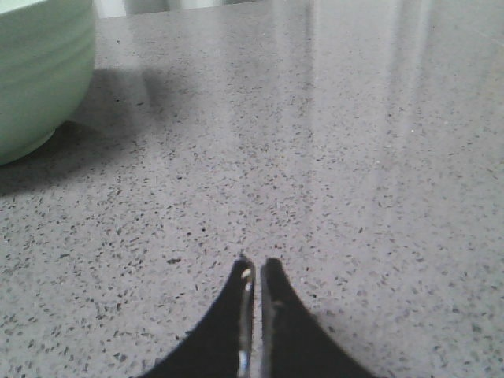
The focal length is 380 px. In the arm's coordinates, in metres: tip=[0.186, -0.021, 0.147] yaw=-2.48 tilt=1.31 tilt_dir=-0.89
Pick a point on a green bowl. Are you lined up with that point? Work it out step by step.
Green bowl: pixel (46, 35)
Where the gripper would land, going straight down: (268, 358)
Gap right in the image ≈ -0.102 m
Gap up in the image ≈ 0.135 m
Image right, in the arm's axes = (cos(yaw), sin(yaw)) = (cos(-2.48), sin(-2.48)) = (-0.789, -0.614)
Image up, in the arm's axes = (-sin(yaw), cos(yaw)) = (0.614, -0.789)
Move = gap right · image right + gap up · image up = -0.102 · (-0.789, -0.614) + 0.135 · (0.614, -0.789) = (0.163, -0.044) m
Target = tip + move = (0.186, -0.021) + (0.163, -0.044) = (0.349, -0.065) m
Distance to move = √(0.163² + (-0.044)²) = 0.169 m
Lined up (within 0.02 m)? 0.169 ≥ 0.02, so no
